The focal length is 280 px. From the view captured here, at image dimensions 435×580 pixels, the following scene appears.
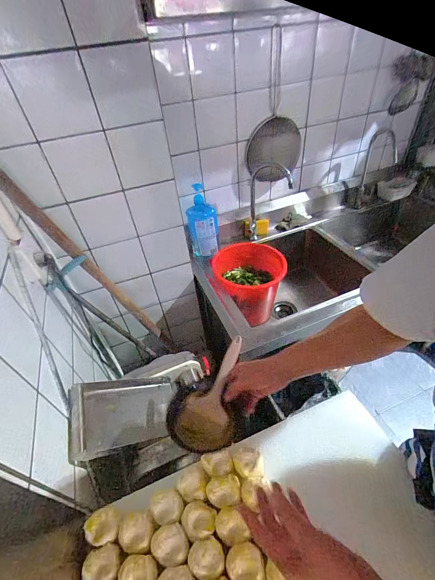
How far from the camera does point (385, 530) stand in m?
0.48

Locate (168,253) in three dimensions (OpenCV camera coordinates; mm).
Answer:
(-169, -128, 968)

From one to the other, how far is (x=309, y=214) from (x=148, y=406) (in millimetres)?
1080

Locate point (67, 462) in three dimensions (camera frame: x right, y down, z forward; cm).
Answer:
(-28.1, 32.2, 52.1)

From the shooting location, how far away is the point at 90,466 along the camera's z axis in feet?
1.99

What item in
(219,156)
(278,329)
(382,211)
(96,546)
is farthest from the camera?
(382,211)

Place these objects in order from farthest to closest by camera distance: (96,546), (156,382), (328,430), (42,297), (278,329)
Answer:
(278,329), (156,382), (42,297), (328,430), (96,546)

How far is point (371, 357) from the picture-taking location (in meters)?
0.51

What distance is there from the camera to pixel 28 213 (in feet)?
2.10

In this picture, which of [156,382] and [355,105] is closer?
[156,382]

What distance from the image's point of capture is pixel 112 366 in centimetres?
99.7

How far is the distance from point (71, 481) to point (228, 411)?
316mm

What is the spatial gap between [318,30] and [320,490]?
1454mm

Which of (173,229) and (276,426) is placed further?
(173,229)

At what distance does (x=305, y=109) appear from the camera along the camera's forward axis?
109.5 centimetres

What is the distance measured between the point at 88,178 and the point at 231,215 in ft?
2.00

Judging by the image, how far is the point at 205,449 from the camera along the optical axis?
19.11 inches

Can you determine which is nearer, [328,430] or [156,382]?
[328,430]

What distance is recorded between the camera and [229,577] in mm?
422

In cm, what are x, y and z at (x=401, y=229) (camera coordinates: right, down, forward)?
(97.2, -31.7, 147.3)

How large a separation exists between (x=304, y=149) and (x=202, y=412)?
45.10 inches

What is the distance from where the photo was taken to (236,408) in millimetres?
540

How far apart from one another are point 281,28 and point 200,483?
1280 mm
